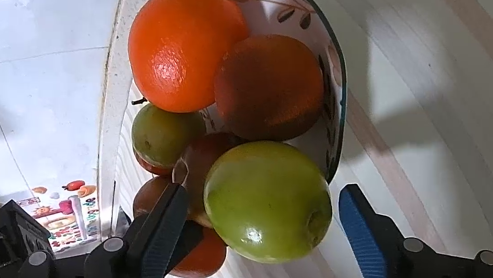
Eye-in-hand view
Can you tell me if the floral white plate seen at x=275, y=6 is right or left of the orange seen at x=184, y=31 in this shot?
right
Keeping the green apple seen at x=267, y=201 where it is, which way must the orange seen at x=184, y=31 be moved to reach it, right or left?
right
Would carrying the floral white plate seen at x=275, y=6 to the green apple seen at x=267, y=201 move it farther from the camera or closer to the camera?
closer
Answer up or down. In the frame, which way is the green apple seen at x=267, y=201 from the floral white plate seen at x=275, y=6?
down
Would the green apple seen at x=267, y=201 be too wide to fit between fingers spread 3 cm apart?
yes
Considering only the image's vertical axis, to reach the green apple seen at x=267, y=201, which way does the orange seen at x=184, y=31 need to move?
down
